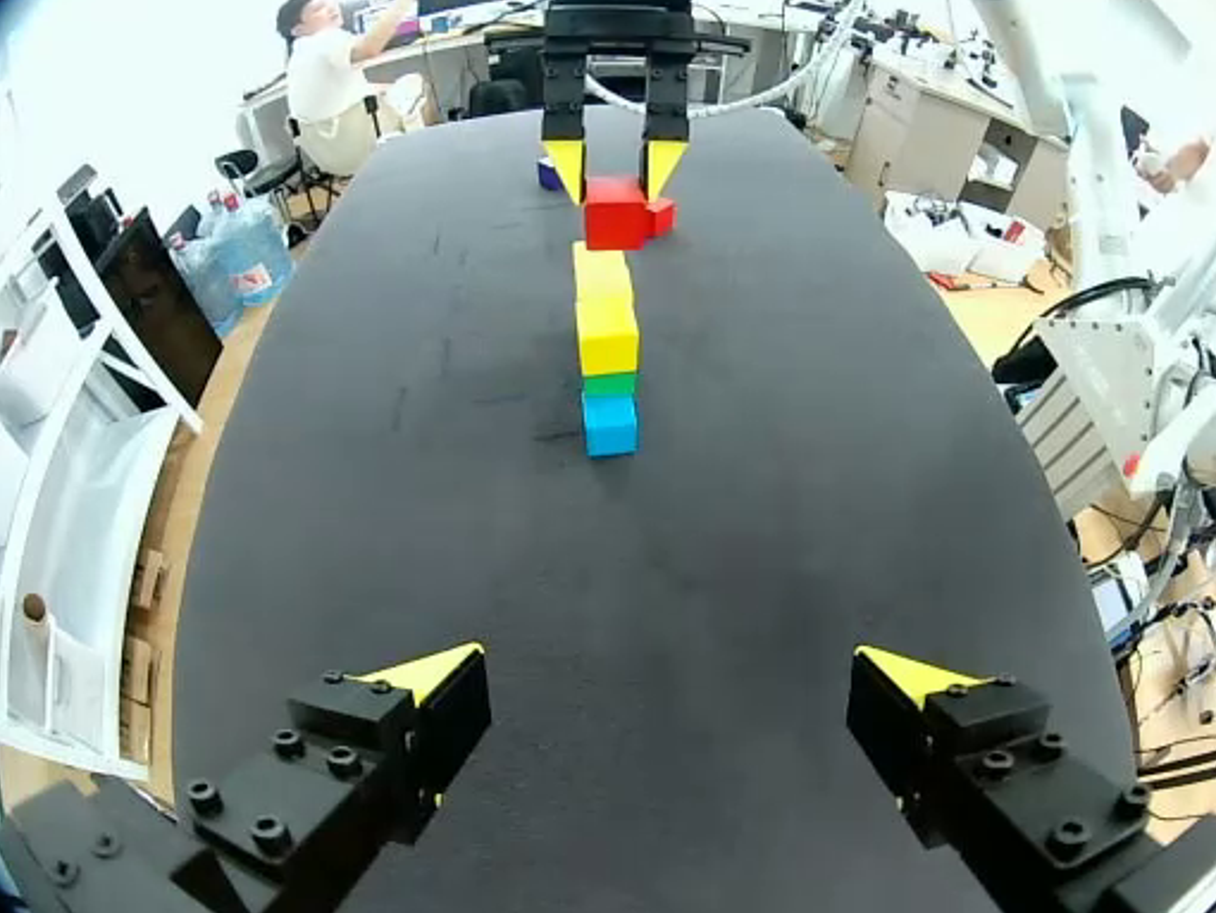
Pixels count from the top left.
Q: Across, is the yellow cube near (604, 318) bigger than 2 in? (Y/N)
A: N
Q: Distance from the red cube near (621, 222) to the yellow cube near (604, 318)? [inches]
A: 2.1 in
